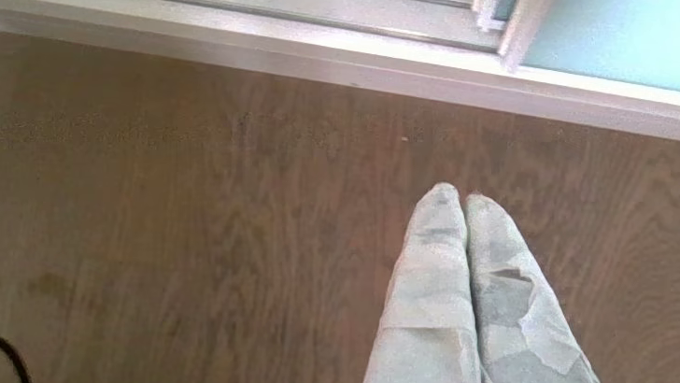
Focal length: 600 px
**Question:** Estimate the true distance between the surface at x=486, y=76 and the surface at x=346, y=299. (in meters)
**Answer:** 0.261 meters.

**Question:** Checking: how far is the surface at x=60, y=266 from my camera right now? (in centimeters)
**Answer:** 63.4 centimeters.

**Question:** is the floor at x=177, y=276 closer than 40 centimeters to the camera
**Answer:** No.

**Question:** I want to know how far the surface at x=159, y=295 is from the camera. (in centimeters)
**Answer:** 62.2 centimeters.

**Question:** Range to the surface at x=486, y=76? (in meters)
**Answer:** 0.578 meters.

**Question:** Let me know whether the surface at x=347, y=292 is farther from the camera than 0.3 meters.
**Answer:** Yes.

